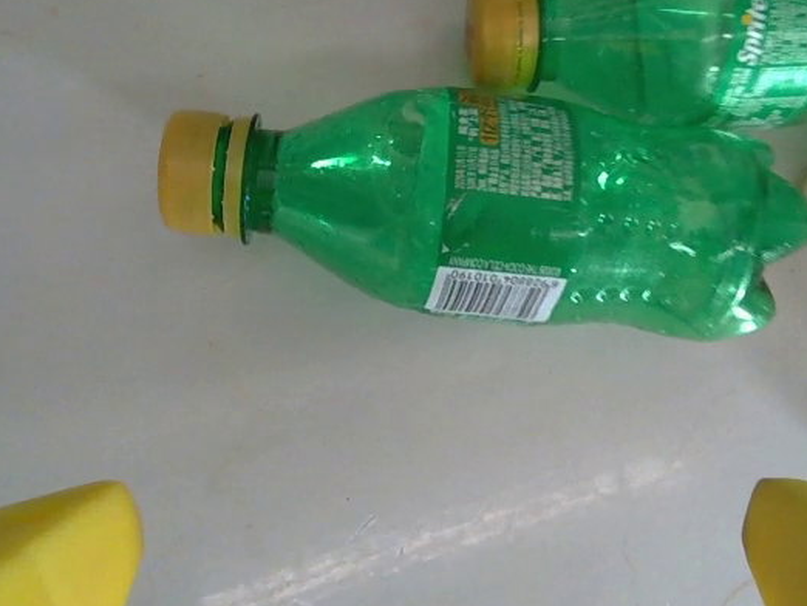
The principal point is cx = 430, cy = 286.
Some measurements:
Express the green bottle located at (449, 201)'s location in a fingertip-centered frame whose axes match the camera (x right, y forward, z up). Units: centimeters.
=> (0.2, 3.8, 5.3)
